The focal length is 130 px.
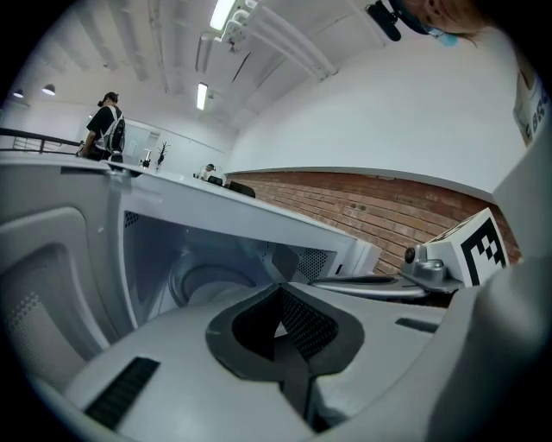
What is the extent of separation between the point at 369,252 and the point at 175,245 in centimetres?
46.1

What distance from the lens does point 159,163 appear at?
2.956m

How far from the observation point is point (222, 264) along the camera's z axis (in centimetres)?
34.5

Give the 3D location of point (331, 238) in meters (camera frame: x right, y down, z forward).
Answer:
(0.084, 0.030, 0.190)

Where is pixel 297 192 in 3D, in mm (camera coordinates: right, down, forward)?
(218, -268, 1324)

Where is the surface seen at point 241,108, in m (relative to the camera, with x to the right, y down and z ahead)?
(-0.938, -2.897, 2.758)

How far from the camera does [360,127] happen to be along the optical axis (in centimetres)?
74.3

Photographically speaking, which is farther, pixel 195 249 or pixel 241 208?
pixel 195 249

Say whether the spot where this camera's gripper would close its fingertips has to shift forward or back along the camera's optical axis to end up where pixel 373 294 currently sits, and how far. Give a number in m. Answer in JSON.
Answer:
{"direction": "back", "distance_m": 0.025}

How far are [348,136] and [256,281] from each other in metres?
1.096

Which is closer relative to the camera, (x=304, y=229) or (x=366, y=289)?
(x=366, y=289)

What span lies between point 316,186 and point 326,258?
1.027 metres

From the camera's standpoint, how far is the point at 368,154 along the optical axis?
683mm

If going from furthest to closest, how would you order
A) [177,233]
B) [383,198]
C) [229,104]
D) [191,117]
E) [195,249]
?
[191,117] > [229,104] > [383,198] > [195,249] > [177,233]

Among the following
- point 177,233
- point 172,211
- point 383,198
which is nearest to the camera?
point 172,211

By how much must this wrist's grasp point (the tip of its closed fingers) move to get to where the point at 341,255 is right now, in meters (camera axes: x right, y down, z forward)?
(0.110, 0.015, 0.111)

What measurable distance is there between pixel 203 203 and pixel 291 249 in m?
0.258

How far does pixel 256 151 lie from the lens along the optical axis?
7.084 ft

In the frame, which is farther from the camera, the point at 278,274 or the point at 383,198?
the point at 383,198

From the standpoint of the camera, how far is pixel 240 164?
2.767 meters

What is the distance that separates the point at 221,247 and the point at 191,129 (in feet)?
15.432

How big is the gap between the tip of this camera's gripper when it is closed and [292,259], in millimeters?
205

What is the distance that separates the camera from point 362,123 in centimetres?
72.5

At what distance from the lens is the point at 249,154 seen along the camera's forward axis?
2401 mm

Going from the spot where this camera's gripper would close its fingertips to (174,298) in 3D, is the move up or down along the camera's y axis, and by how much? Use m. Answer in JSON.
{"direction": "down", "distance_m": 0.091}

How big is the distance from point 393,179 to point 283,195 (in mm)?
1088

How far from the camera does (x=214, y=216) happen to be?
0.104m
